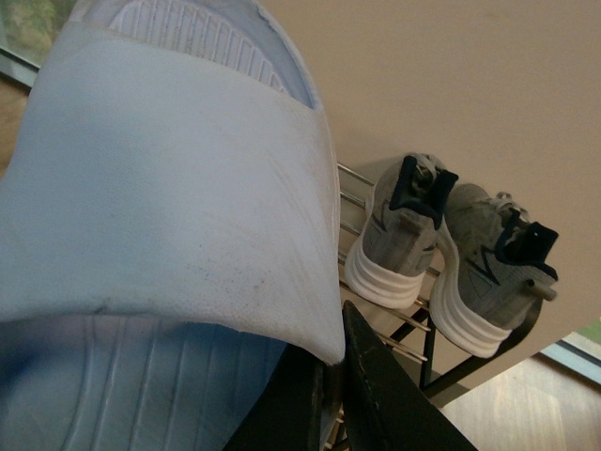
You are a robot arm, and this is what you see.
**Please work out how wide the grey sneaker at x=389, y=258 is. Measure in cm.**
7.2 centimetres

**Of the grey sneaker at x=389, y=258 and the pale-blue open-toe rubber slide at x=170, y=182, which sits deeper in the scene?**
the grey sneaker

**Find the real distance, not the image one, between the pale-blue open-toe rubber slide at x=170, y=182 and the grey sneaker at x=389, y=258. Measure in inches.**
12.0 inches

